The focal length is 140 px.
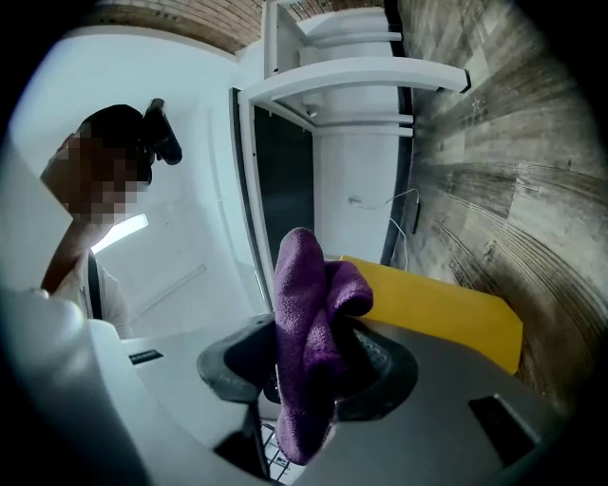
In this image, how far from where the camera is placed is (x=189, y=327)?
2.224 m

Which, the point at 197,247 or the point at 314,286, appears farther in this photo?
the point at 197,247

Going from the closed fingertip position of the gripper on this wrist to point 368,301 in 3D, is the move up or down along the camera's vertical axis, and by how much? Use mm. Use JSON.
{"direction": "up", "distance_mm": 18}

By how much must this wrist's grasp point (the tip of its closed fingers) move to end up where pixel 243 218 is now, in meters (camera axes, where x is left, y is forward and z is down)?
(0.258, 0.451, -0.162)

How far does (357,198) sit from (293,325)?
3.746ft

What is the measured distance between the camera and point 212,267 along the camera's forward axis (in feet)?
8.598

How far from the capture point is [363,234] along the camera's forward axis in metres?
1.173

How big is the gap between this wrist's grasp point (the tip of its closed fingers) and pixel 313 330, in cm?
2.9

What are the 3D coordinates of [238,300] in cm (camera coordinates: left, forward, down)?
(147.2, 278.4, 118.5)

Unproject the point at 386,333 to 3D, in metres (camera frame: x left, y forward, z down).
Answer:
(-0.040, 0.061, 0.045)

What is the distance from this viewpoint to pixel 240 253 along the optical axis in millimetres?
2069

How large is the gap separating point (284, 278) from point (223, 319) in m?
3.784

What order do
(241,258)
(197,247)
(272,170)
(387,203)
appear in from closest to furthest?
(272,170), (387,203), (241,258), (197,247)

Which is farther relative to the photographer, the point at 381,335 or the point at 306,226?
the point at 306,226

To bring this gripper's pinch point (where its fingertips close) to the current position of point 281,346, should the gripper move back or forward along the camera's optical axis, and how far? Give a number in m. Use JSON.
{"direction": "back", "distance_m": 0.029}

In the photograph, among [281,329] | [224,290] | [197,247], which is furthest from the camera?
[224,290]

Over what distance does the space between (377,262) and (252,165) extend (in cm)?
122.4

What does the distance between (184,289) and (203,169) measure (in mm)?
2182

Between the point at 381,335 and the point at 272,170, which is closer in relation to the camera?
the point at 381,335

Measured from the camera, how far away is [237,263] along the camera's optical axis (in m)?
2.215

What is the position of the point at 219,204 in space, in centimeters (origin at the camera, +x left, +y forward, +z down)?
(122.0, 177.1, -56.5)

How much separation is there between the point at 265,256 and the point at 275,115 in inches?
27.08

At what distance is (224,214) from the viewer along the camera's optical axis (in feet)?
6.015

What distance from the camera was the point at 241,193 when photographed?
0.509m

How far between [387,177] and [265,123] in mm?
864

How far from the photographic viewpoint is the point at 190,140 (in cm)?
146.7

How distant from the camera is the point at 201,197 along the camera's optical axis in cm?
186.3
